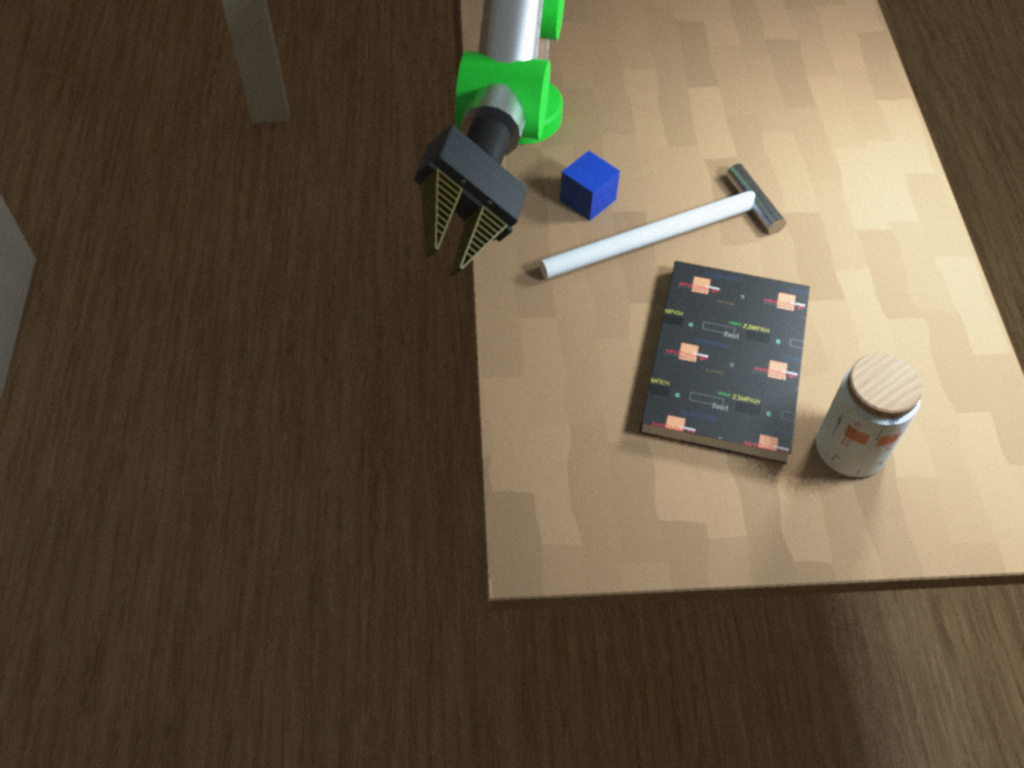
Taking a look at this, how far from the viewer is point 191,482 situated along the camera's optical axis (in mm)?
2083

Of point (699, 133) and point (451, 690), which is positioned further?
point (451, 690)

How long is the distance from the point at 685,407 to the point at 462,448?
955mm

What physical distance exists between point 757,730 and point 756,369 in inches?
33.15

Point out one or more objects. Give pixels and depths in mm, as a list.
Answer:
- hammer (674,225): 1386 mm
- book (728,362): 1267 mm

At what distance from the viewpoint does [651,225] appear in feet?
4.536

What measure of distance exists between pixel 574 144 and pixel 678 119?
0.521 feet

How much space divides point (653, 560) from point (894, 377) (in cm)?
31.6

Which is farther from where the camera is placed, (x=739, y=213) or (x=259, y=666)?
(x=259, y=666)

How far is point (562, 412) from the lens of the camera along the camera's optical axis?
1252 mm

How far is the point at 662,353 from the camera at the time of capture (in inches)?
50.11

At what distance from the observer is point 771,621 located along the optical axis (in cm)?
193.9

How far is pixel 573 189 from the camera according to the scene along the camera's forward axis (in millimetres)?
1401

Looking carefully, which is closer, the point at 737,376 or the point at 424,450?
the point at 737,376

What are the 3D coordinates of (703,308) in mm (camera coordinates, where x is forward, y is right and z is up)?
(1311, 234, 92)

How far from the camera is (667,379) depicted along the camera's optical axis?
1252 millimetres

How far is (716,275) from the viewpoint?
52.78 inches

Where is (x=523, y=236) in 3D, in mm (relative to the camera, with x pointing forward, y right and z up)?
(1403, 15, 193)
